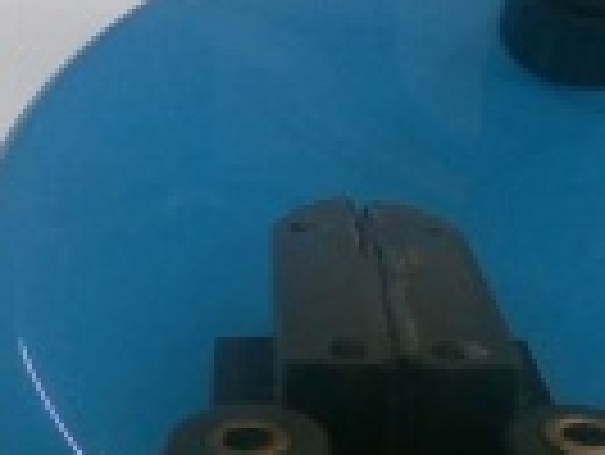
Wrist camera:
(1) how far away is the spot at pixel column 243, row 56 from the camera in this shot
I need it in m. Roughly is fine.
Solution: The spot at pixel column 243, row 56 sits about 0.15 m away.
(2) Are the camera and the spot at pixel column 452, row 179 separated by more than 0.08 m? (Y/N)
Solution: Y
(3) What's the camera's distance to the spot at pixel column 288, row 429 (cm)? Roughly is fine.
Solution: Somewhere near 7 cm.
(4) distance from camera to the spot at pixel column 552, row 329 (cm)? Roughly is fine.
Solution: It's about 12 cm away.
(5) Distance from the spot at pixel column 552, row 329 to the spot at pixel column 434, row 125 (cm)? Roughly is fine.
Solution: 4 cm
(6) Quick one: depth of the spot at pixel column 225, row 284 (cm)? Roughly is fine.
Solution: Close to 12 cm.
